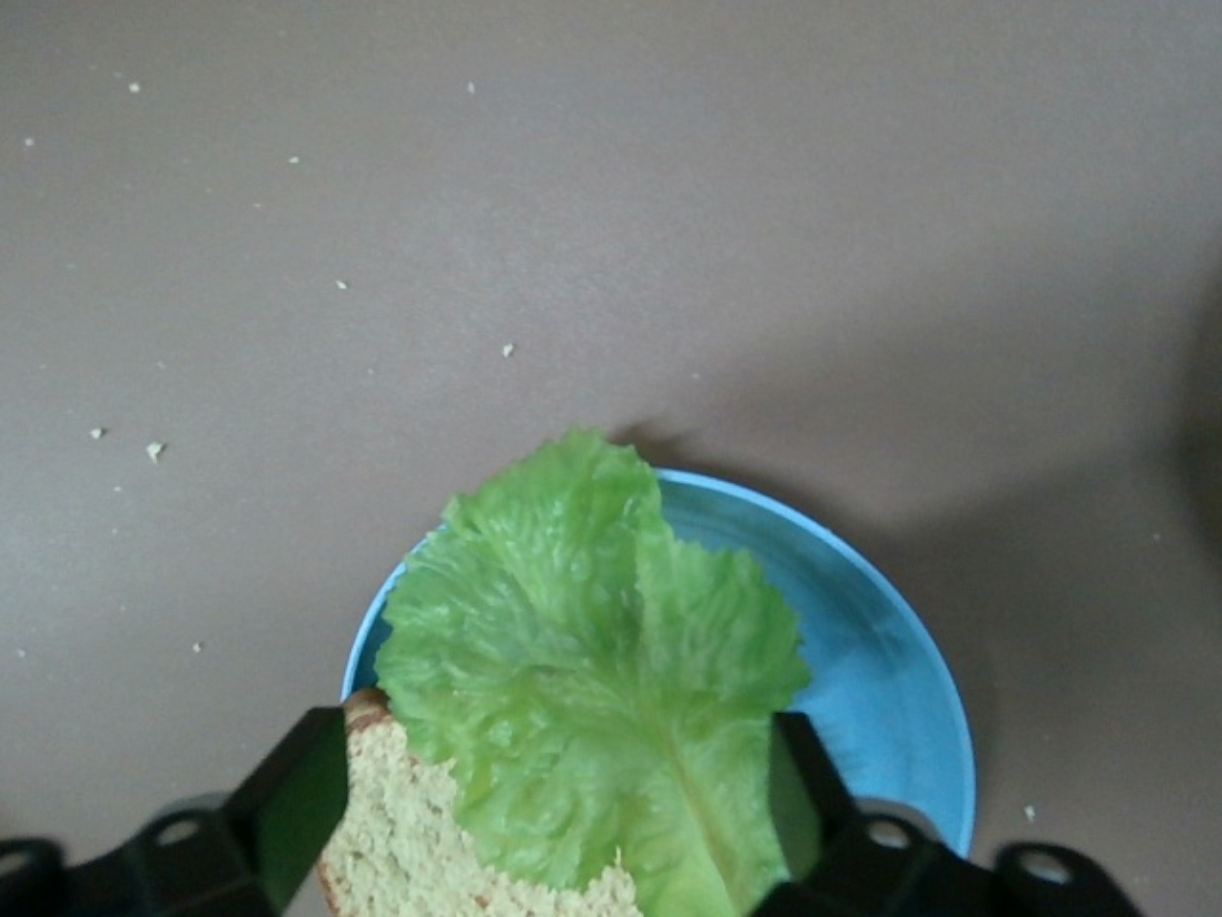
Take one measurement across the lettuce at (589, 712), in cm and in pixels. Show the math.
True size ≈ 8.7 cm
Edges: (457, 798), (778, 592)
Size in the image = sqrt((778 - 457)^2 + (798 - 592)^2) = 381 px
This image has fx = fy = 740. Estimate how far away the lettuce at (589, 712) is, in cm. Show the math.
Depth = focal length * true size / size in the image = 740 * 8.7 / 381 = 16.9 cm
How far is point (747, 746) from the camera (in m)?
0.159
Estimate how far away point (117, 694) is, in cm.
29.1
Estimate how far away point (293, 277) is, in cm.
24.7
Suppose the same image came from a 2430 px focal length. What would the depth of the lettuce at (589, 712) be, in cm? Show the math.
Depth = focal length * true size / size in the image = 2430 * 8.7 / 381 = 55.5 cm
